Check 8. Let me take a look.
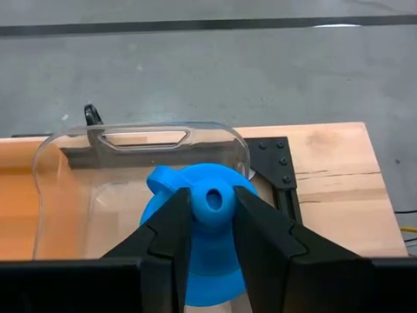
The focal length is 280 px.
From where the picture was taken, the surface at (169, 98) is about 1.39 meters away.
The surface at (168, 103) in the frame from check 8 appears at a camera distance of 1.38 meters.
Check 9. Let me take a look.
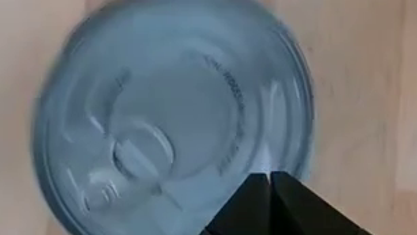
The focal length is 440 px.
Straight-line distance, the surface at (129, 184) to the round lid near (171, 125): 0.02 meters.
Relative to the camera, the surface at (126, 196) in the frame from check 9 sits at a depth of 0.13 meters.
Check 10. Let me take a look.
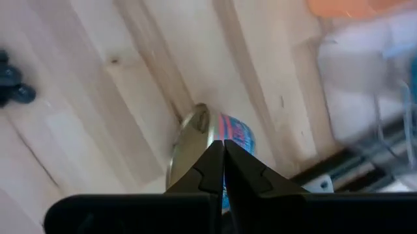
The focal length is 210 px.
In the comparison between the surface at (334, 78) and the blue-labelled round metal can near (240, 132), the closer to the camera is the blue-labelled round metal can near (240, 132).
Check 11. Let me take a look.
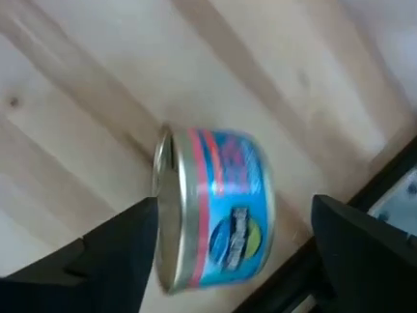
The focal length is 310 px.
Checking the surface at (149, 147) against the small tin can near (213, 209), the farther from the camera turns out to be the surface at (149, 147).
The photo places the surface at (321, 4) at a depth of 0.20 meters.
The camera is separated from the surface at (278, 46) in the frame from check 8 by 1.57 meters.
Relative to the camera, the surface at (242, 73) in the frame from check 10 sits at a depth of 0.22 meters.
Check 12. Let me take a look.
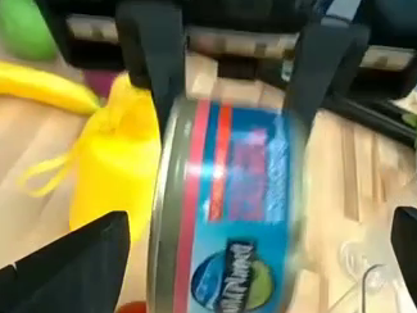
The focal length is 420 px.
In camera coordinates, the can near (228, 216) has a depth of 0.12 meters.
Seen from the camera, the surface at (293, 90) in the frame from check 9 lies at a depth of 0.13 meters.
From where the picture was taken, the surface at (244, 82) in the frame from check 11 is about 0.20 meters away.
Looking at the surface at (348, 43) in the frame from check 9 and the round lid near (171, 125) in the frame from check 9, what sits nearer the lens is the round lid near (171, 125) in the frame from check 9.
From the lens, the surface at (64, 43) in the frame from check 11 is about 0.17 meters away.
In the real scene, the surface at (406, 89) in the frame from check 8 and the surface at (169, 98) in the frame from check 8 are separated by 1.23 meters, point to point.
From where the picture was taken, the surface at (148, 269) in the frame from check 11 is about 0.09 meters away.
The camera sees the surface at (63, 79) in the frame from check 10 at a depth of 0.18 meters.
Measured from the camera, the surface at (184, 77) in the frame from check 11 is 0.19 meters away.
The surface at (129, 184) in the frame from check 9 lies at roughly 0.13 meters from the camera.
